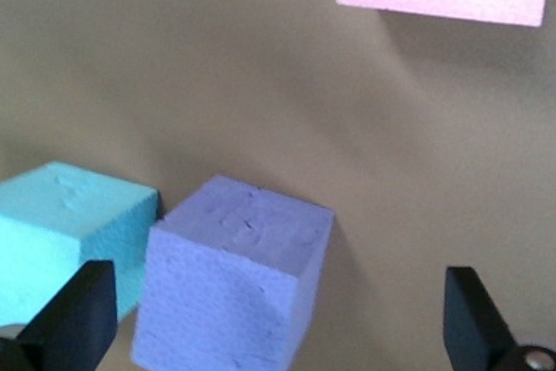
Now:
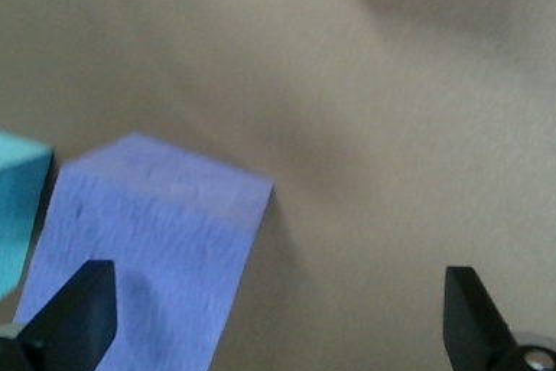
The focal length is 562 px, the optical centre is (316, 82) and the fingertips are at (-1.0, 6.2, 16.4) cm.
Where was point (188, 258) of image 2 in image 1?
[251, 295]
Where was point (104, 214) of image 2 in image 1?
[185, 261]
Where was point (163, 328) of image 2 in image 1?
[240, 346]
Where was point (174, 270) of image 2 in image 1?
[241, 304]
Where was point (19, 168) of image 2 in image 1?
[132, 212]
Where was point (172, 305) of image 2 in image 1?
[244, 329]
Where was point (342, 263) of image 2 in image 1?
[401, 276]
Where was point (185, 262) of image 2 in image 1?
[249, 298]
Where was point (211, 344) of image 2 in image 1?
[277, 360]
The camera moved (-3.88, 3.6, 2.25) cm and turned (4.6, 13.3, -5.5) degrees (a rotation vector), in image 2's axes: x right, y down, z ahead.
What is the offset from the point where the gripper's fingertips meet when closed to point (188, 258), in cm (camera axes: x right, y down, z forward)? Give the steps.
Match in image 1: (251, 295)
Lens distortion: small
Without the rotation = (251, 295) rotated by (-4.6, -13.3, 5.5) degrees = (83, 349)
Parallax in x = 83 - 188 = -105 px
Pixels from centre = 83 - 316 = -233 px
Depth = (focal length × move right - pixels from centre × move ahead) / parallax = (562 × (-3.88) - (-233) × 2.25) / (-105) = (-2180.56 - (-524.25)) / (-105) = -1656.31 / (-105) = 15.8 cm
Right of the camera = (x - centre x) × depth / focal length = (188 - 316) × 15.8 / 562 = -3.6 cm
Down from the camera = (y - centre y) × depth / focal length = (258 - 82) × 15.8 / 562 = 4.9 cm
Offset = (right, down, depth) - fingertips = (-3.6, 4.9, 15.8) - (-1.0, 6.2, 16.4) = (-2.6, -1.3, -0.6) cm
Would closing now pinch that exact spot? maybe
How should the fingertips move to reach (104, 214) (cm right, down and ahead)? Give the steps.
Match in image 1: (185, 261)
Lens distortion: small
Without the rotation = (185, 261) rotated by (-4.6, -13.3, 5.5) degrees = (8, 310)
Parallax in x = 8 - 104 = -96 px
Pixels from centre = 8 - 316 = -308 px
Depth = (focal length × move right - pixels from centre × move ahead) / parallax = (562 × (-3.88) - (-308) × 2.25) / (-96) = (-2180.56 - (-693)) / (-96) = -1487.56 / (-96) = 15.5 cm
Right of the camera = (x - centre x) × depth / focal length = (104 - 316) × 15.5 / 562 = -5.8 cm
Down from the camera = (y - centre y) × depth / focal length = (214 - 82) × 15.5 / 562 = 3.6 cm
Offset = (right, down, depth) - fingertips = (-5.8, 3.6, 15.5) - (-1.0, 6.2, 16.4) = (-4.8, -2.6, -0.9) cm
Would closing now pinch that exact spot? no
